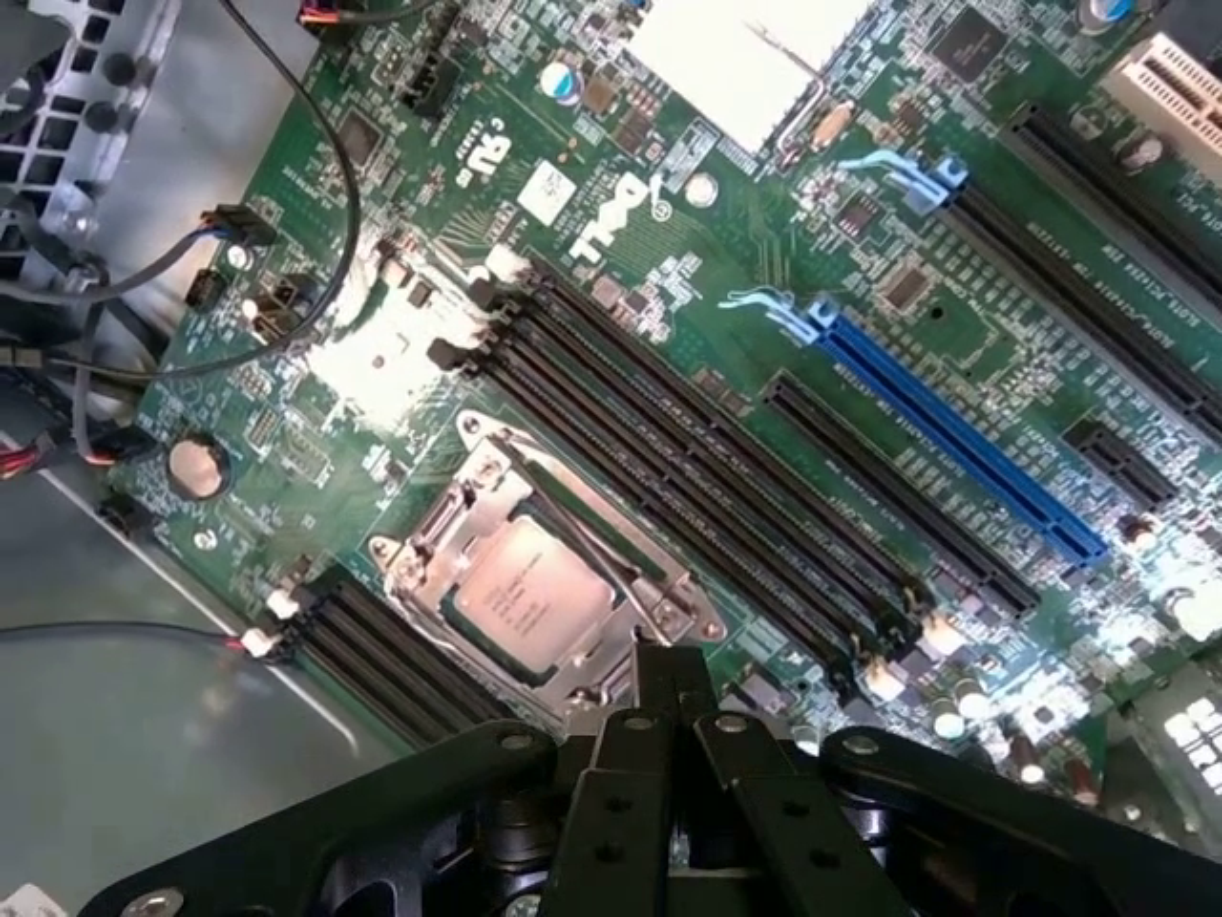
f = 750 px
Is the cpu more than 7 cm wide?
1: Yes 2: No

2

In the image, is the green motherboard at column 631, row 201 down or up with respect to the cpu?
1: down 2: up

2

